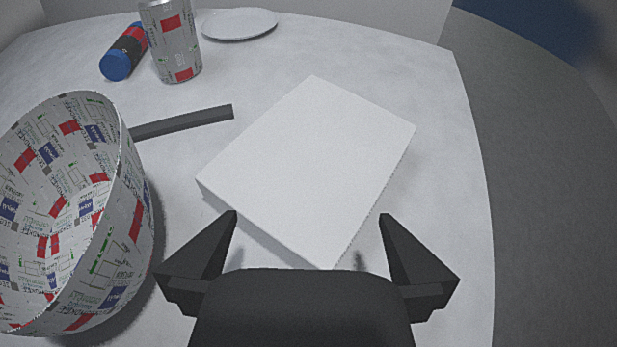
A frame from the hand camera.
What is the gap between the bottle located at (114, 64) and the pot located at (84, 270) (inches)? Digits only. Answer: 6.7
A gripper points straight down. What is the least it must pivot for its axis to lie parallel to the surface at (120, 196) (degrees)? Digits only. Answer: 1
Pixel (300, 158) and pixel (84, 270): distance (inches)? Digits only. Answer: 6.6
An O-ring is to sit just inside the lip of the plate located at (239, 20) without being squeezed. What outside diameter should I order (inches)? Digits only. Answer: 5.2
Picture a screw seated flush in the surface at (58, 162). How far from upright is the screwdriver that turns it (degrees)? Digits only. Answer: 73
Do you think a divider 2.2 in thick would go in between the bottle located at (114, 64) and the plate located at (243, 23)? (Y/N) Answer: Y
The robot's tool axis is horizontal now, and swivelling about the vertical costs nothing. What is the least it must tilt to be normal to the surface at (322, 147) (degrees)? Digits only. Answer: 90
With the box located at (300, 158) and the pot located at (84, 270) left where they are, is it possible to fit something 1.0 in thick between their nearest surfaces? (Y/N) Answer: Y
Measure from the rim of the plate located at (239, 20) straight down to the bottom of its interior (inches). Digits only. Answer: 0.4
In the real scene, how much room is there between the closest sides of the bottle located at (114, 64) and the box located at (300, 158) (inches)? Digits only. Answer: 9.9
